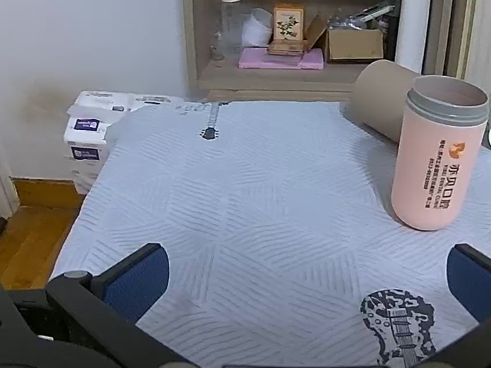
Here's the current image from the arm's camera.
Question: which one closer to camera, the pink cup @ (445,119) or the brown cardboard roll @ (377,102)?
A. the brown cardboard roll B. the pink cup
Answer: B

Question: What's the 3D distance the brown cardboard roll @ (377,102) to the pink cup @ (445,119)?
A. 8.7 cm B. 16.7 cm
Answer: B

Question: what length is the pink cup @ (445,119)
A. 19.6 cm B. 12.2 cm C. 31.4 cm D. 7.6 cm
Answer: B

